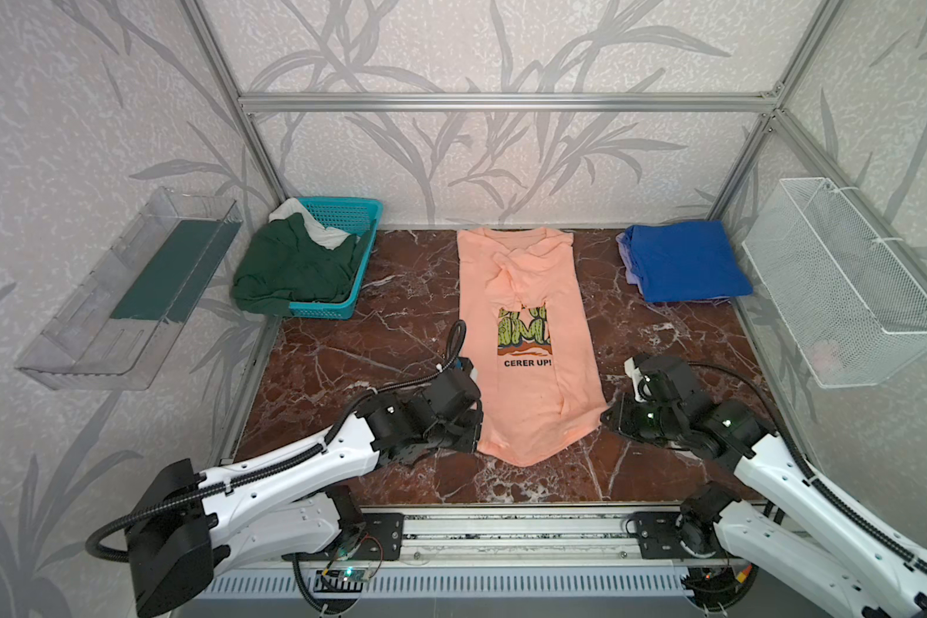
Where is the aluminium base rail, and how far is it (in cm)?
(641, 559), 73.3 cm
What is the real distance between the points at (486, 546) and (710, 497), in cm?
37.6
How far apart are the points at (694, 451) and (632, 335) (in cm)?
46.2
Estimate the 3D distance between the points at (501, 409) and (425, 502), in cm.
22.4
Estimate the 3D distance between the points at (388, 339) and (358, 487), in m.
0.322
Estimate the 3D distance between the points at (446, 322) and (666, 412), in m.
0.546
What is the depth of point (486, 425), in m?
0.787
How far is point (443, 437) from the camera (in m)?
0.646
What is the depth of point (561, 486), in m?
0.810
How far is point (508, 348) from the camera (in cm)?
99.7
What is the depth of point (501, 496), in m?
0.797
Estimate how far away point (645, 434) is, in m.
0.679
